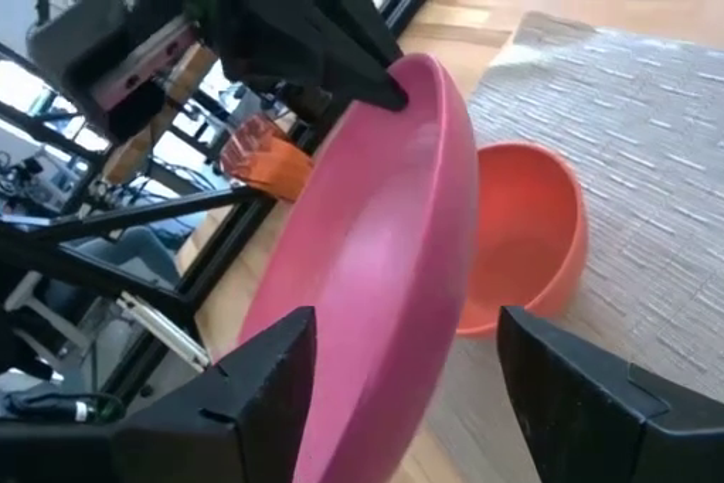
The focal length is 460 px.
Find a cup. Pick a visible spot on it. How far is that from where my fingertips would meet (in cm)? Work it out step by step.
Where the fingertips would meet: at (419, 333), depth ≈ 10.9 cm
Cup: at (264, 149), depth ≈ 55.9 cm
Ahead = object depth - fingertip depth = 55.9 - 10.9 = 45.0 cm
Right of the fingertips ≈ -14.4 cm
Down from the fingertips ≈ -14.7 cm
Total distance = √(ahead² + right² + down²) = √(45.0² + (-14.4)² + (-14.7)²) = 49.5 cm
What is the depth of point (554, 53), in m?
0.455
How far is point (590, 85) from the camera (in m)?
0.409
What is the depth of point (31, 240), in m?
0.553
